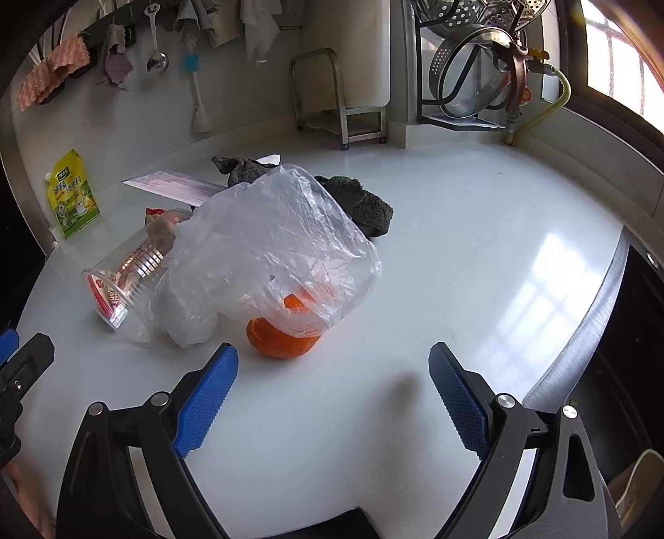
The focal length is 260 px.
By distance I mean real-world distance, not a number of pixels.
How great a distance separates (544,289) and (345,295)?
162 millimetres

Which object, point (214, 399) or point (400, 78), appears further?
point (400, 78)

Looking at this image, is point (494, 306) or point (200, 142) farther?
point (200, 142)

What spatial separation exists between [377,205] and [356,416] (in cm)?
12.8

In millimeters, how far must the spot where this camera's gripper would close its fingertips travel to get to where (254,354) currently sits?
46

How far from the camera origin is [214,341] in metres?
0.143

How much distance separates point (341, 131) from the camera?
0.327m

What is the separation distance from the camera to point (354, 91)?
0.265 meters

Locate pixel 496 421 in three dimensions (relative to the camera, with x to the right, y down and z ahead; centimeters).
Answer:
(5.3, 4.5, 6.1)

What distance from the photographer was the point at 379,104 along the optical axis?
9.88 inches

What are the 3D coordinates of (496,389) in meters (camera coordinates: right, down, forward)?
(0.086, 0.057, 0.106)

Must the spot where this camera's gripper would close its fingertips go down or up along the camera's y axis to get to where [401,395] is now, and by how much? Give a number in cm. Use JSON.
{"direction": "down", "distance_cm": 1.9}

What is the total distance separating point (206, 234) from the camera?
94 millimetres

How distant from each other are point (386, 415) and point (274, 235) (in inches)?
3.69

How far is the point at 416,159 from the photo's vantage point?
1.026ft

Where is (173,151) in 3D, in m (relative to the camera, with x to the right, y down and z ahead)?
(-0.334, -0.275, 0.403)

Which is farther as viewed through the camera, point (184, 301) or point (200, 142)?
point (200, 142)

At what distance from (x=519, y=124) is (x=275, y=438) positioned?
627mm

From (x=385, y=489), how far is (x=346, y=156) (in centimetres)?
36.6

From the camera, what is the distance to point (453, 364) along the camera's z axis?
0.089m

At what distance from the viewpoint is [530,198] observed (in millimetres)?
236

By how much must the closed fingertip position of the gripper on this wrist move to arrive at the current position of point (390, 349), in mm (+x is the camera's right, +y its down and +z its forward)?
(30, -1, 2)

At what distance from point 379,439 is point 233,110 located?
573mm

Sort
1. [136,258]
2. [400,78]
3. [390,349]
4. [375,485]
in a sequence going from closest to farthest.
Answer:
[375,485], [390,349], [136,258], [400,78]

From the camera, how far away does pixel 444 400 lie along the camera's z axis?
0.300ft

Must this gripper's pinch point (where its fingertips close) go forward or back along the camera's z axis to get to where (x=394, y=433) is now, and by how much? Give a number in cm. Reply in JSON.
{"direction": "back", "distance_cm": 2.9}

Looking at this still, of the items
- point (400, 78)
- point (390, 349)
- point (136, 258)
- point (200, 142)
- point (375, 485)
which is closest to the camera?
point (375, 485)
